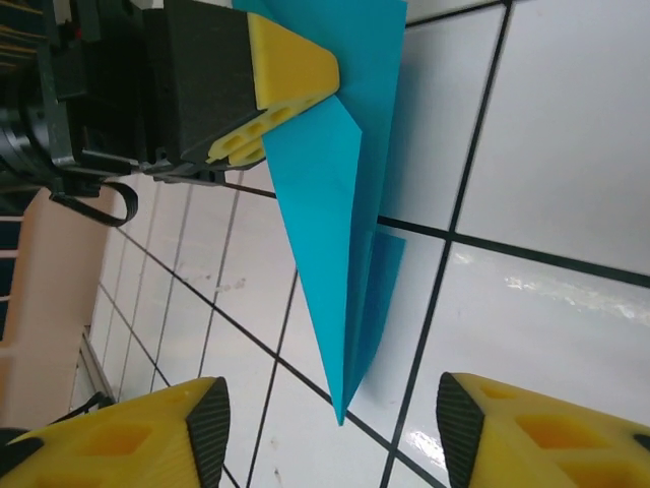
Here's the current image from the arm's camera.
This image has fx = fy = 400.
nearest to cam (point 121,314|point 507,333): point 507,333
camera range to point 86,307 (cm): 67.8
lens-to-point 34,114 distance (cm): 17.0
point 86,307 / point 171,44 distance (cm): 65.6
